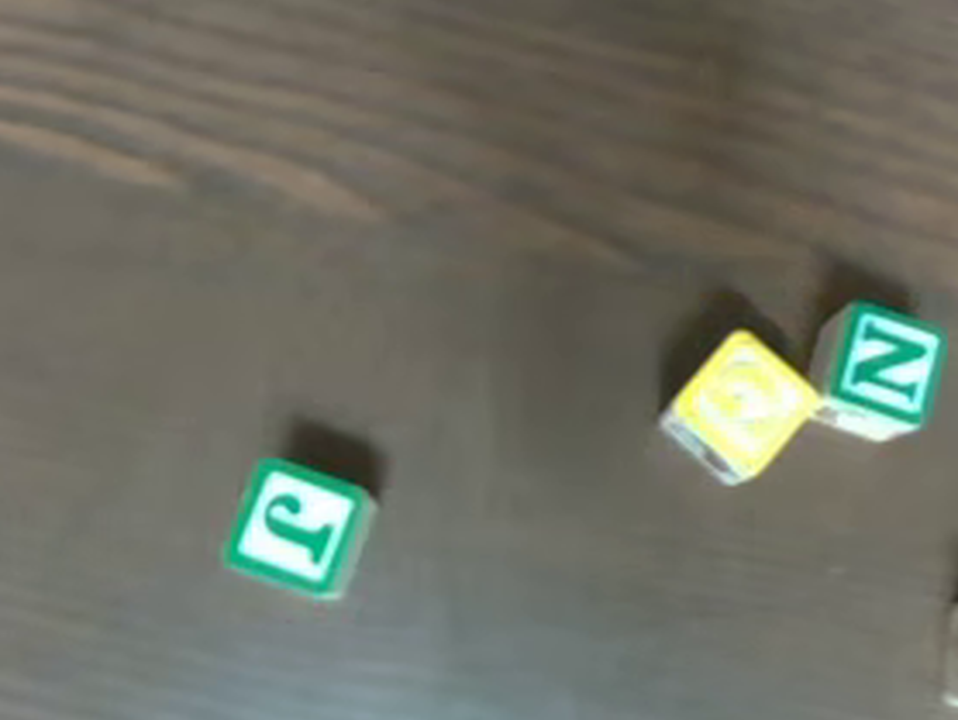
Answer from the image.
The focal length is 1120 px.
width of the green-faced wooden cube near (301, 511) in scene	3.1 cm
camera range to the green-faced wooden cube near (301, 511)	29.3 cm
